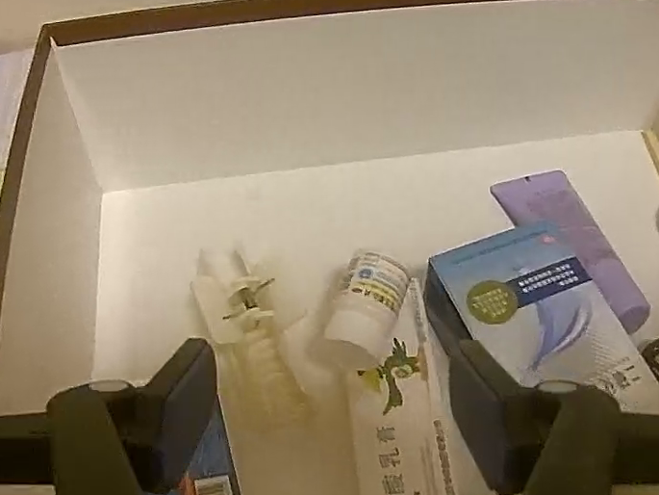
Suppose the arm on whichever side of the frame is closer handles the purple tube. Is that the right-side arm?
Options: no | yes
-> yes
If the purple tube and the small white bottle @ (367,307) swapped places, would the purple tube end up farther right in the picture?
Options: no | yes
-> no
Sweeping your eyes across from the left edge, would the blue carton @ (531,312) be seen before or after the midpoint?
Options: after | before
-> after
